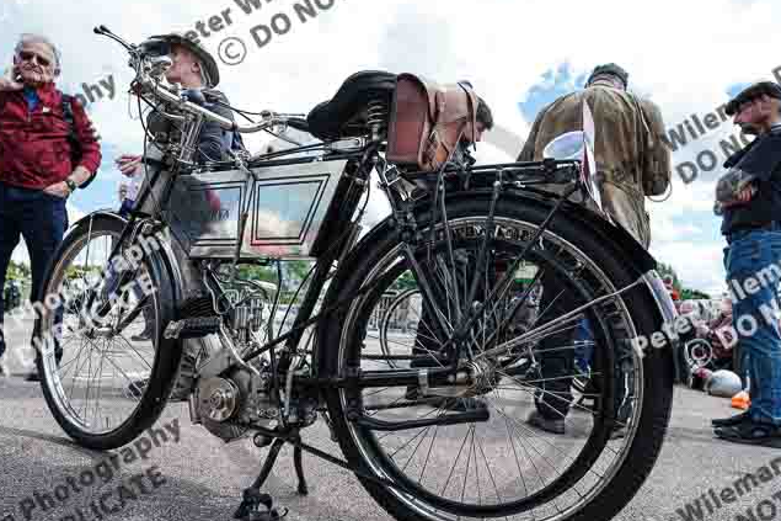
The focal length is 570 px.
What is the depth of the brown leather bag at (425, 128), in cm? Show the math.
Edge pixels: (416, 75), (416, 169)
Actual size: about 25.4 cm
Apparent size = 169 - 75 = 94 px
Depth = focal length * actual size / apparent size = 570 * 25.4 / 94 = 154.0 cm
